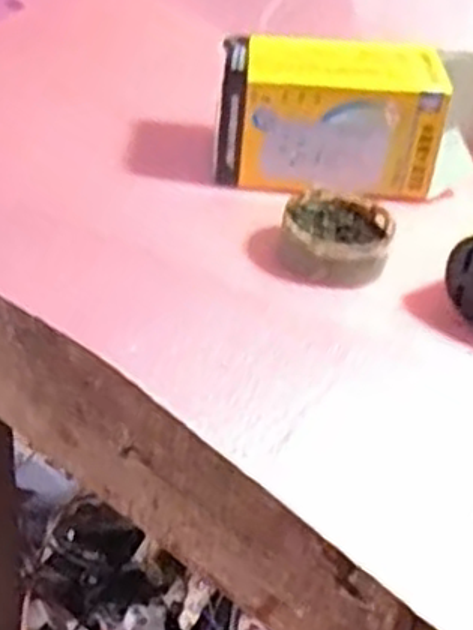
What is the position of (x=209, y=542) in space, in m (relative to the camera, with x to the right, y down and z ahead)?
(-0.016, 0.130, 0.549)

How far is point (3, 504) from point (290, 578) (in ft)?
1.519

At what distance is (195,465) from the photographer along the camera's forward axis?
523 millimetres

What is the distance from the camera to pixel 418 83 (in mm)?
491

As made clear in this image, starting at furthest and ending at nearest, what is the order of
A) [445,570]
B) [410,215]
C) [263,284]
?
[410,215] > [263,284] > [445,570]

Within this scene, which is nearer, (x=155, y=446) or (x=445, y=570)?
(x=445, y=570)

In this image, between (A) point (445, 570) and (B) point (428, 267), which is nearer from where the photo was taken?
(A) point (445, 570)

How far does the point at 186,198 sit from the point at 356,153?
9.4 centimetres

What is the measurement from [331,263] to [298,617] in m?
0.205

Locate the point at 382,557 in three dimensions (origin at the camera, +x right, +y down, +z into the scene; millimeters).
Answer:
(51, 86, 350)

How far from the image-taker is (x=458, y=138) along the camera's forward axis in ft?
1.814

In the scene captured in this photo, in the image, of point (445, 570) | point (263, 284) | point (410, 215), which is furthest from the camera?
point (410, 215)

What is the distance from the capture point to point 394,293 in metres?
0.463

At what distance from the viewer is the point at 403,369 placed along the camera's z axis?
42.0cm

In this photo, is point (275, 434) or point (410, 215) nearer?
point (275, 434)

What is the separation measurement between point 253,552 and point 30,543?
0.539 meters

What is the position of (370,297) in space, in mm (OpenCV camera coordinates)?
(63, -9, 457)

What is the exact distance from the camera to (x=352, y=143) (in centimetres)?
50.6

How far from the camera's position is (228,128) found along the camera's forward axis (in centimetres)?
50.4

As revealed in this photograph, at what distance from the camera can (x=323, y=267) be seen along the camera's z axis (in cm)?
45.3

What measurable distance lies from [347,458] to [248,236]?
0.148 metres

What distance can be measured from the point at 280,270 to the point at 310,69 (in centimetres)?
11.6

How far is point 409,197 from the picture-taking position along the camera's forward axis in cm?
52.5
